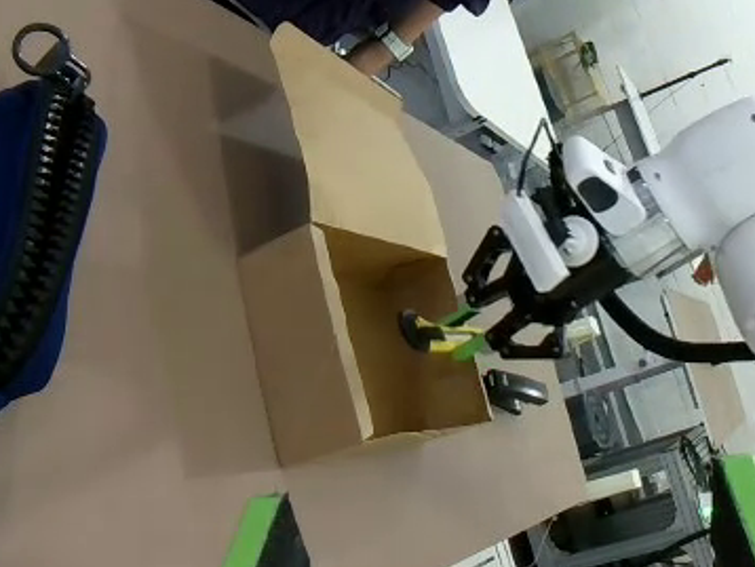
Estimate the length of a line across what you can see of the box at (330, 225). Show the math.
Physical size ≈ 40.6 cm
Endpoints: (281, 28), (384, 437)
Size in the image = √((384 - 281)² + (437 - 28)²) = 422 px
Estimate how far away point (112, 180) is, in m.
0.524
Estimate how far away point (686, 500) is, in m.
2.458
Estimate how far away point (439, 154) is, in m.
1.125
